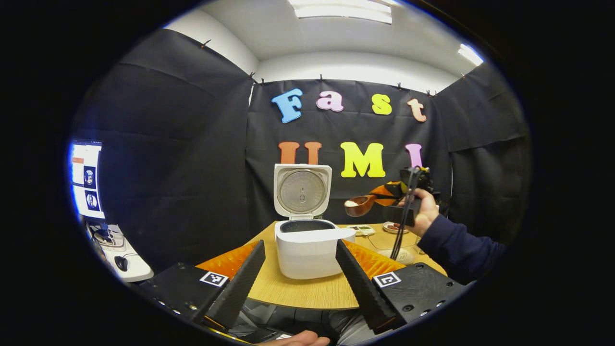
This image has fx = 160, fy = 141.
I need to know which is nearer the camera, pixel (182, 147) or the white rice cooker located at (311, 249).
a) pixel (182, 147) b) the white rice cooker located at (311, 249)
b) the white rice cooker located at (311, 249)
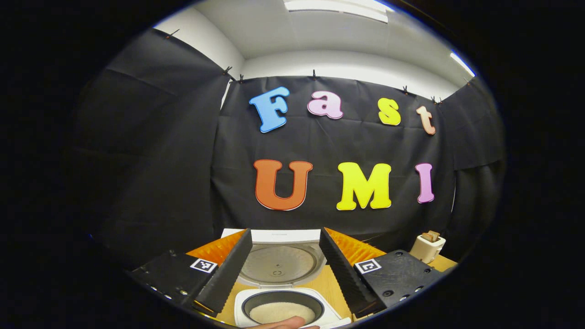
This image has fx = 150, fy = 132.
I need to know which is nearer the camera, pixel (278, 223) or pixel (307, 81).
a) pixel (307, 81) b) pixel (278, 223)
b) pixel (278, 223)
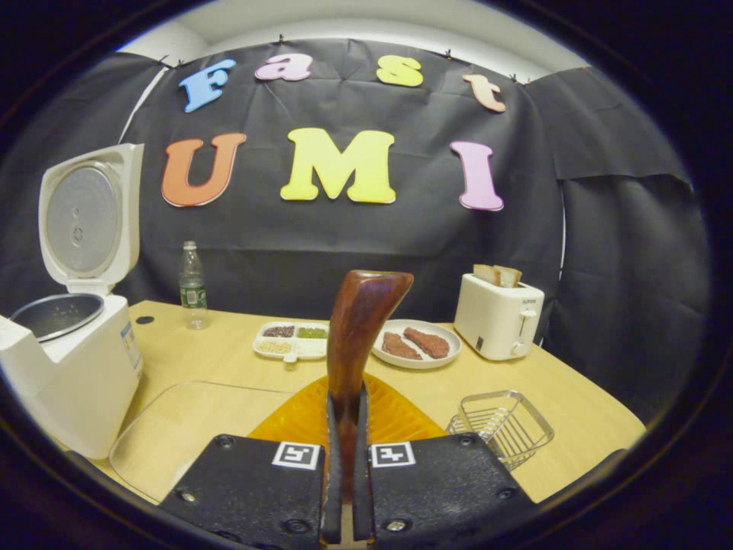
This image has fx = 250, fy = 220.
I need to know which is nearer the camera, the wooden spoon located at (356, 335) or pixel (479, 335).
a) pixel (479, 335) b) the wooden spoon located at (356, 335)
b) the wooden spoon located at (356, 335)
